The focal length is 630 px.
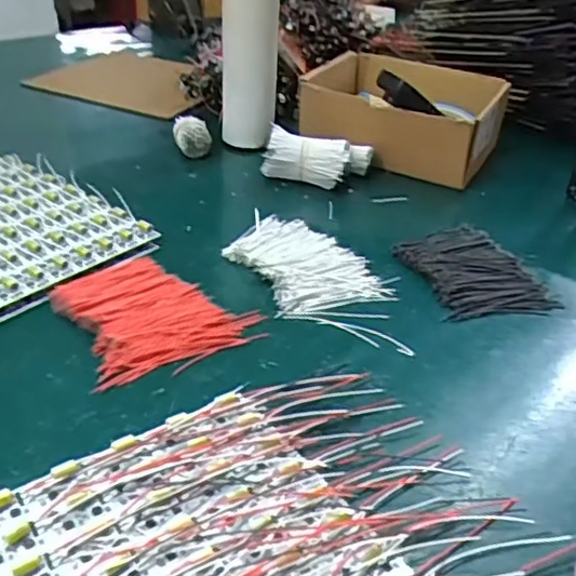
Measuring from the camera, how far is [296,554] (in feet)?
1.041

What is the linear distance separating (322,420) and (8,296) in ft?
0.849

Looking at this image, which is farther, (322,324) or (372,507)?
(322,324)

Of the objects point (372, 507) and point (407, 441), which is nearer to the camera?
point (372, 507)

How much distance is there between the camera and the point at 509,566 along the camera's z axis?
0.316 metres

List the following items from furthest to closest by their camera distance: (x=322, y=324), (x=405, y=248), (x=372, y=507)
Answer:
(x=405, y=248) > (x=322, y=324) > (x=372, y=507)

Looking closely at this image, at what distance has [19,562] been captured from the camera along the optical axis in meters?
0.313

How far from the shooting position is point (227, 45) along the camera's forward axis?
2.605ft

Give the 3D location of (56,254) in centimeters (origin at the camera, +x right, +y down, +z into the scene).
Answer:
(-19.6, -2.9, 54.3)

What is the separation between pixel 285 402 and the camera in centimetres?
41.6

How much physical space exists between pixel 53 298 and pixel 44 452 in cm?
15.6

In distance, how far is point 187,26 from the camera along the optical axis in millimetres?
1362

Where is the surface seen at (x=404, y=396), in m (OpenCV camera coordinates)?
(0.079, 0.073, 0.428)

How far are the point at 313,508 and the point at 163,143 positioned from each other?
0.580 meters

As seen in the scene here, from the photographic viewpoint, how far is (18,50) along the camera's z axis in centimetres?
123.0

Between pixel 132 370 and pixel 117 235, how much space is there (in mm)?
180

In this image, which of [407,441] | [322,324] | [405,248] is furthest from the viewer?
[405,248]

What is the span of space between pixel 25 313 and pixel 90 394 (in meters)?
0.115

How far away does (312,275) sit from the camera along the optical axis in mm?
539

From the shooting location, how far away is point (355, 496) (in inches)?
13.88

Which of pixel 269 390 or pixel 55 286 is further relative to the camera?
pixel 55 286

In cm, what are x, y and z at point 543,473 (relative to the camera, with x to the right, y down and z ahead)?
(15.2, 11.0, 37.7)

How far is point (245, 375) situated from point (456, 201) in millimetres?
362
